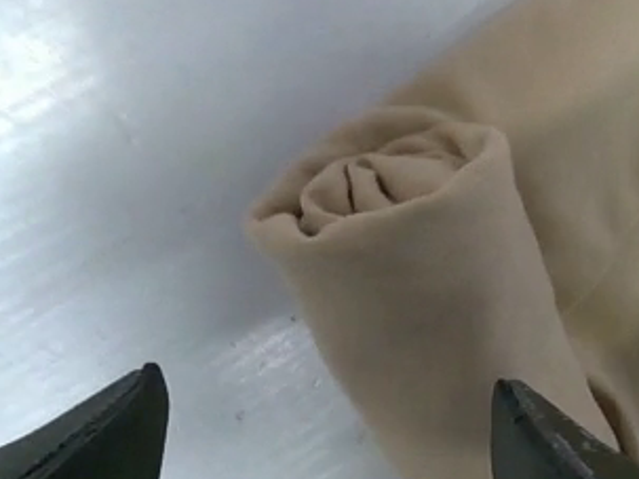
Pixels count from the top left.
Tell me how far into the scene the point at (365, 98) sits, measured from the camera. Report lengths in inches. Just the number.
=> 8.1
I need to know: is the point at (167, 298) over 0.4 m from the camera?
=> no
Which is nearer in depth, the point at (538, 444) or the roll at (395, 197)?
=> point at (538, 444)
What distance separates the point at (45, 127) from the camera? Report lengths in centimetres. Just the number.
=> 19.3
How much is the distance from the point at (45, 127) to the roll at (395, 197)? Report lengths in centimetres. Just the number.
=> 8.1
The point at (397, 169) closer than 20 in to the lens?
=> yes
